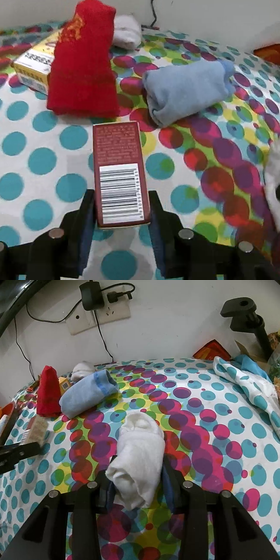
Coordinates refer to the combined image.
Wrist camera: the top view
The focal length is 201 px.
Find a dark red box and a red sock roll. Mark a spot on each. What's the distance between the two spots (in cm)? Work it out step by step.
Dark red box: pixel (119, 164), depth ≈ 11.3 cm
Red sock roll: pixel (85, 70), depth ≈ 14.1 cm
Gap across the image ≈ 7.1 cm
Depth gap = 14.1 - 11.3 = 2.8 cm
Distance = √(gap across the image² + depth gap²) = √(7.1² + 2.8²) = 7.6 cm
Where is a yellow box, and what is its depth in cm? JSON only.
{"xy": [36, 63], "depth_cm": 17.5}
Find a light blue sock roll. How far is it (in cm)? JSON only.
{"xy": [186, 92], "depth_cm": 16.1}
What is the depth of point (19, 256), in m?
0.065
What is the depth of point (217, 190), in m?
0.154
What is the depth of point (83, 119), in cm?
18.1
